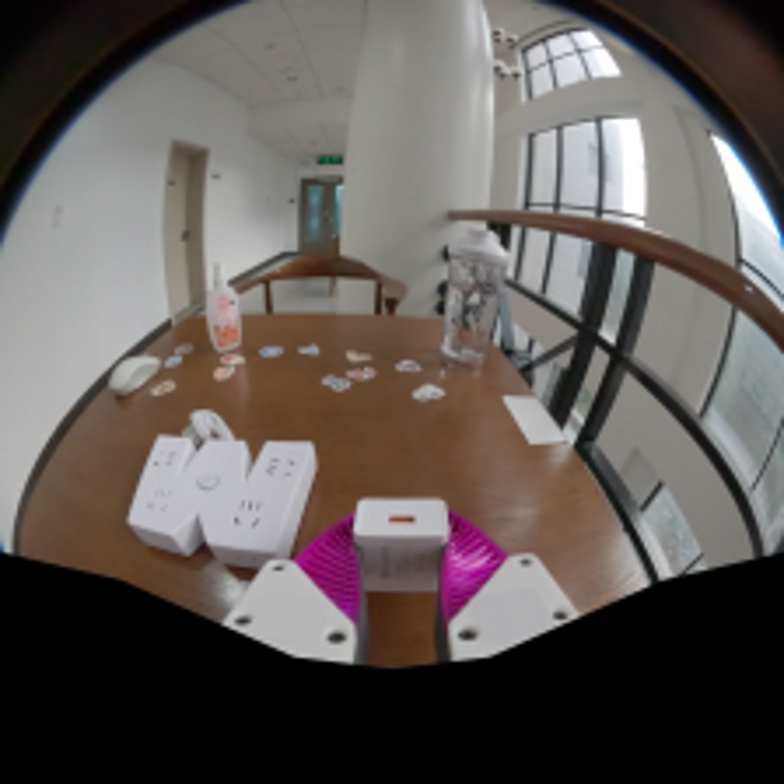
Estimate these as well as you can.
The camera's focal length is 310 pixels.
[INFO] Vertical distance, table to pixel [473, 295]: 4.7 in
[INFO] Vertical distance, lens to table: 8.1 in
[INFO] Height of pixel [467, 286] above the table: 5.1 in
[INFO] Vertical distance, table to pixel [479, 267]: 6.2 in
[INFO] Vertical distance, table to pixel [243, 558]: 0.7 in
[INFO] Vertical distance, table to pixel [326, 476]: 0.0 in
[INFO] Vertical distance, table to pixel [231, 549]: 1.1 in
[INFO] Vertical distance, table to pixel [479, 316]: 3.5 in
